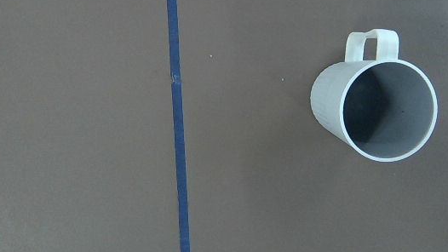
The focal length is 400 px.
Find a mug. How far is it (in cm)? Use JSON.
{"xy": [376, 105], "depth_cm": 40.2}
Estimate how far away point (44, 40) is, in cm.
39.1
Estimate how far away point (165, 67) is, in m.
0.400
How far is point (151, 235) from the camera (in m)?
0.403
